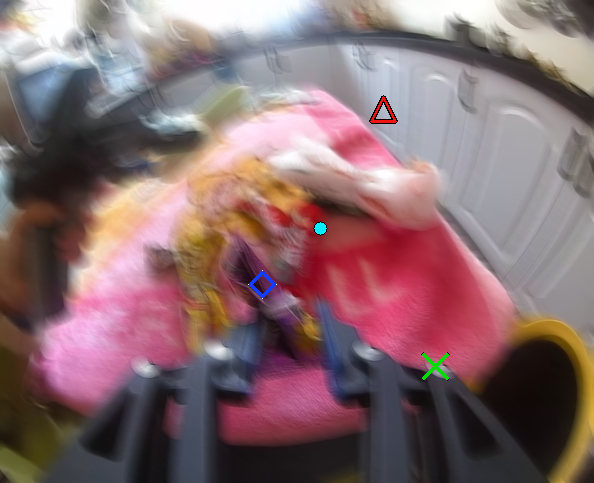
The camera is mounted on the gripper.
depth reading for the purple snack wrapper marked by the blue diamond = 4.4 in
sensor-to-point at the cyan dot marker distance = 8.9 in
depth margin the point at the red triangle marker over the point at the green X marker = 41.2 in
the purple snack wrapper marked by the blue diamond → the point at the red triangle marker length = 52.1 in
